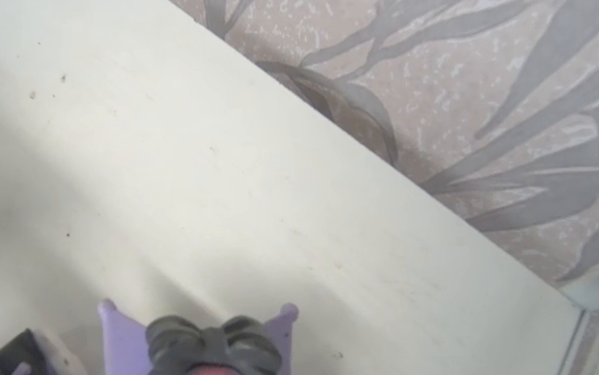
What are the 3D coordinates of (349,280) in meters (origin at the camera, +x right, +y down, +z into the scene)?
(0.015, 0.030, 0.146)

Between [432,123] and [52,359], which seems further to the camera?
[432,123]

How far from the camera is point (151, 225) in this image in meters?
0.132

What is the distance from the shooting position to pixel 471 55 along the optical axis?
0.417 metres

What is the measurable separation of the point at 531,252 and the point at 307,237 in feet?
1.338

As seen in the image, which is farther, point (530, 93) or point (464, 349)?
point (530, 93)

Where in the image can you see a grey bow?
(217, 346)

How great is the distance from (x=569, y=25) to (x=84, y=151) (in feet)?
1.199

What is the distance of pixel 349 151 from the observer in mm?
181

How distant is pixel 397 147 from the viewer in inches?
19.59

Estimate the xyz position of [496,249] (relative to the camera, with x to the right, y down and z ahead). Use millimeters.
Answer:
(70, 23, 176)

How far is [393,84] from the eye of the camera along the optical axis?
46.4 centimetres

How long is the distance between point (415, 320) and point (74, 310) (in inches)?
4.28

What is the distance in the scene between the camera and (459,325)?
15.1 centimetres

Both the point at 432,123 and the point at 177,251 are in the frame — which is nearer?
the point at 177,251

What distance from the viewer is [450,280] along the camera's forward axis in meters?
0.161

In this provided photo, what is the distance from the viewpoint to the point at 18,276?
0.107 meters

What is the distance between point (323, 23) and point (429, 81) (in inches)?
4.58
